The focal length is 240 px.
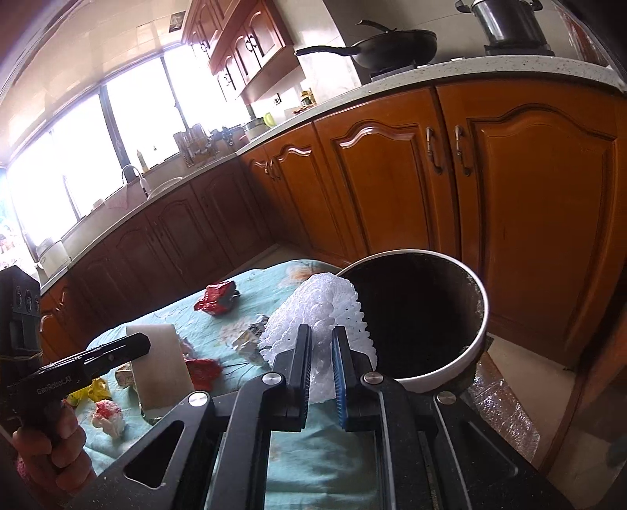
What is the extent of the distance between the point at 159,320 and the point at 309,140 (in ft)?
2.437

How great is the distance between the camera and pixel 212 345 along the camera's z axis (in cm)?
34.3

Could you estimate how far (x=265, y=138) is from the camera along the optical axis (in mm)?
1008

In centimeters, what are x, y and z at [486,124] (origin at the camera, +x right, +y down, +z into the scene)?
(33.6, -28.8, 32.6)

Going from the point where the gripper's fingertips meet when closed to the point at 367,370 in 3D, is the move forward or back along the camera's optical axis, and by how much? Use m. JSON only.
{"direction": "back", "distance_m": 0.044}

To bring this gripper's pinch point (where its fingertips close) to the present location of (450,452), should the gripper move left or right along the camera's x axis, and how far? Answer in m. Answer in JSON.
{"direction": "right", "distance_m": 0.035}

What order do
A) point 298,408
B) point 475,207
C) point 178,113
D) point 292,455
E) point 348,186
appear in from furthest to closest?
point 178,113
point 348,186
point 475,207
point 292,455
point 298,408

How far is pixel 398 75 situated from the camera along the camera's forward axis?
15.03 inches

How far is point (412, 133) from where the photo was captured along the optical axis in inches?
18.65

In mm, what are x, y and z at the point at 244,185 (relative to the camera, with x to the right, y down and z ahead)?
(-484, -555, 1485)

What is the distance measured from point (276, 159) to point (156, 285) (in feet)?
3.703

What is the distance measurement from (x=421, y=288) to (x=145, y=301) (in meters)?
1.672

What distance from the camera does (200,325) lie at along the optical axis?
0.402 m

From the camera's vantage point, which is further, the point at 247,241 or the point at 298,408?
the point at 247,241

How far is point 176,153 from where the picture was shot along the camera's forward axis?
5.029ft

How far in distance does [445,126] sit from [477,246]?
0.302 m

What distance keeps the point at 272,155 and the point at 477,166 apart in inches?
35.95

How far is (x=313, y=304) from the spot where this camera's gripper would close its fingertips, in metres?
0.018

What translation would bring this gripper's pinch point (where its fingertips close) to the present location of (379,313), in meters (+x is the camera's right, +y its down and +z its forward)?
(0.093, 0.029, 0.225)

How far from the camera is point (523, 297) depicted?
452 mm

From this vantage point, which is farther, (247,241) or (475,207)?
(247,241)

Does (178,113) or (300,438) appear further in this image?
(178,113)

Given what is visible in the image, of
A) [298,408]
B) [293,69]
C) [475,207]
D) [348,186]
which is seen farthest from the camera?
[293,69]

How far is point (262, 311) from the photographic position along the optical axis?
37.1 centimetres

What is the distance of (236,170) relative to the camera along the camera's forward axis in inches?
56.11

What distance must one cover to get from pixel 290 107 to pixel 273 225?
3.001 feet

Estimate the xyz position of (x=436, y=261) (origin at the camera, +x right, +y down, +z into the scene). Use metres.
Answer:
(0.158, -0.012, 0.294)
